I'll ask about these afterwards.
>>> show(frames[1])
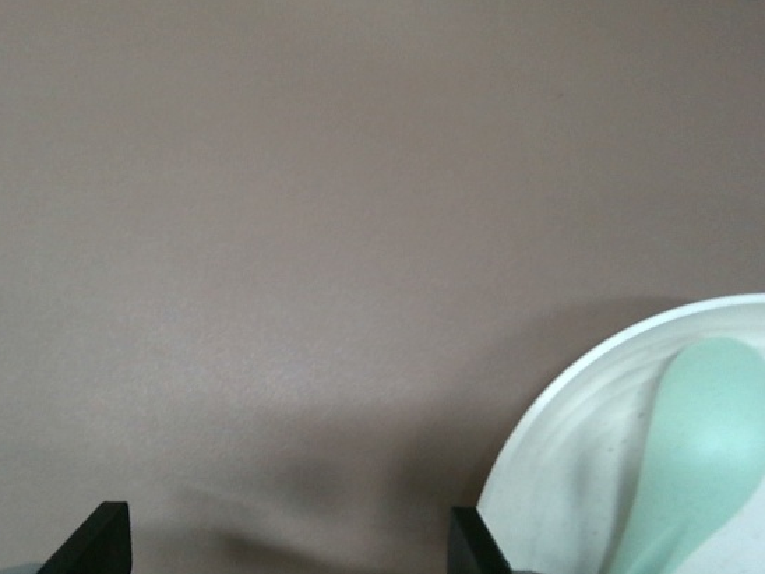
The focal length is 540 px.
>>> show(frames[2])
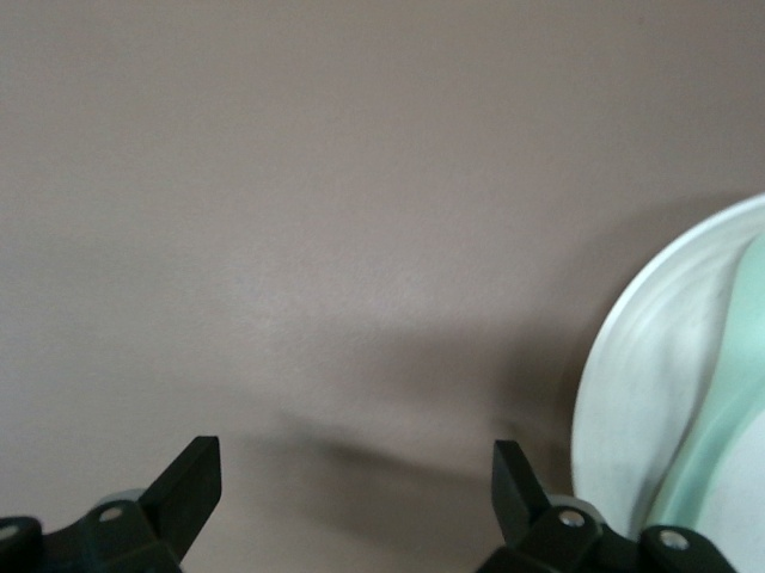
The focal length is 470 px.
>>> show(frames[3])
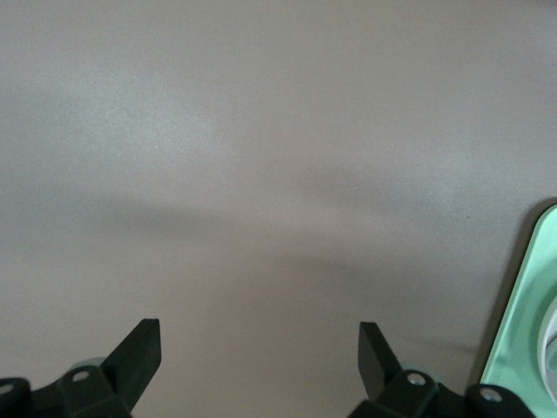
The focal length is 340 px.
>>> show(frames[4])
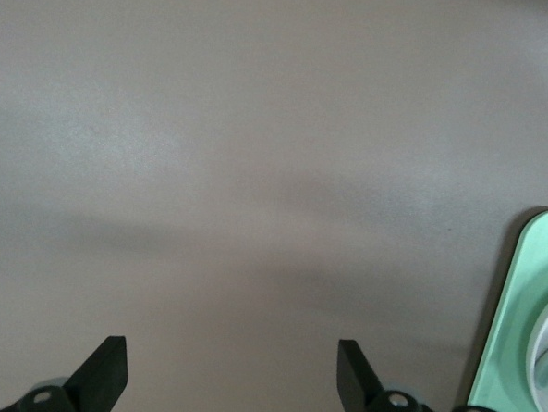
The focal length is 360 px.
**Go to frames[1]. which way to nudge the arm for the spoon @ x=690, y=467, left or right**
Right

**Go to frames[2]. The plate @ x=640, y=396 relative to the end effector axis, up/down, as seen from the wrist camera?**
Up by 17 millimeters

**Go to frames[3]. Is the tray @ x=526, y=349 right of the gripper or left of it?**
Right

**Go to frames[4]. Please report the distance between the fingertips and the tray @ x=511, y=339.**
Roughly 325 millimeters

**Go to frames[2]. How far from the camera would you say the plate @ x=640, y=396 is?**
Roughly 188 millimeters

